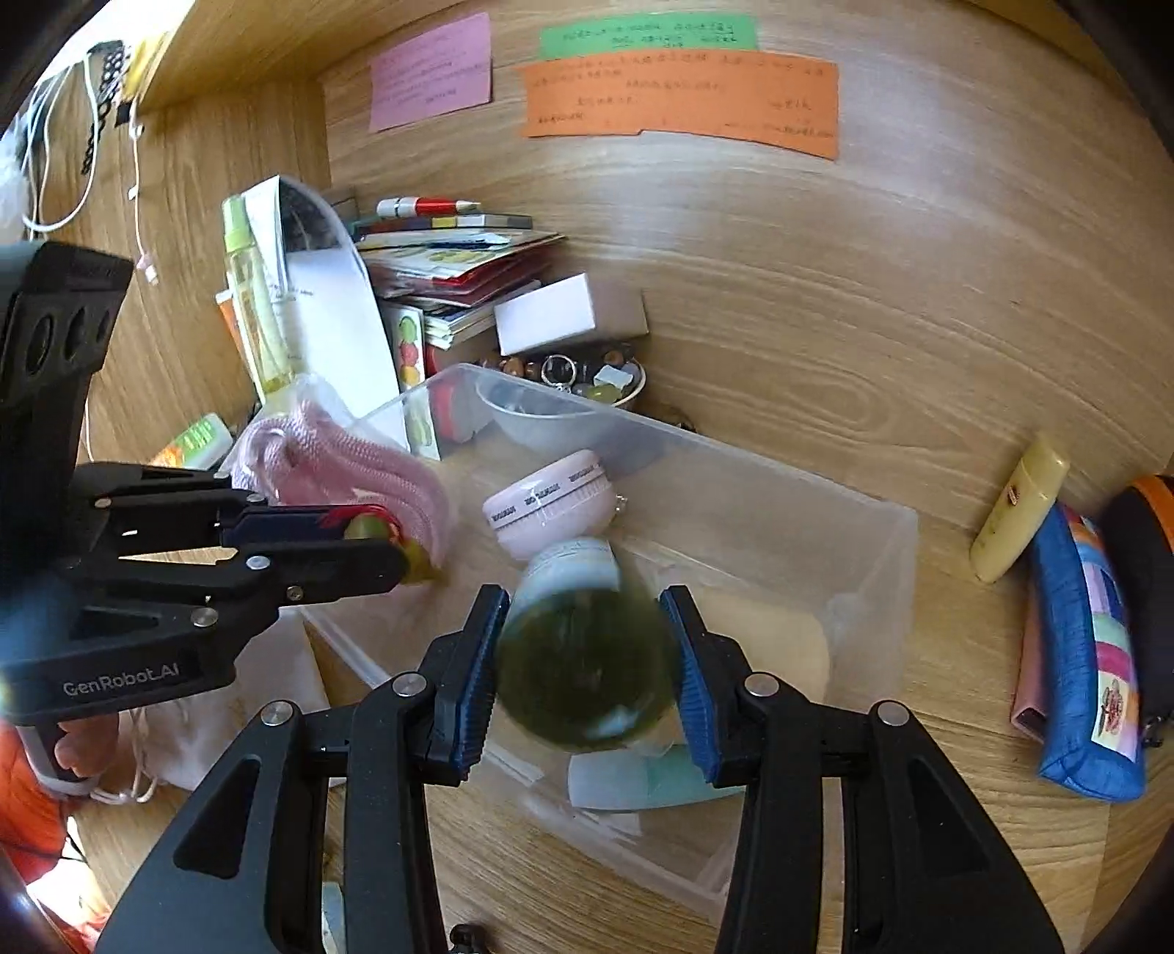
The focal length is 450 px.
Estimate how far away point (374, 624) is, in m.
0.204
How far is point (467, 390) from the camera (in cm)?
26.9
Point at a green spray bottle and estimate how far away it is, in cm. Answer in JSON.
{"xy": [584, 646], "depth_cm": 9.2}
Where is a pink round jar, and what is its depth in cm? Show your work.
Position in the image: (551, 500)
Edge pixels: (496, 538), (610, 482)
Span in pixels = √((610 − 496)² + (538 − 482)²) = 127 px
True span ≈ 5.7 cm
Distance from the camera = focal length × true span / span in pixels = 450 × 5.7 / 127 = 20.2 cm
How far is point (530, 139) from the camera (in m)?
0.251
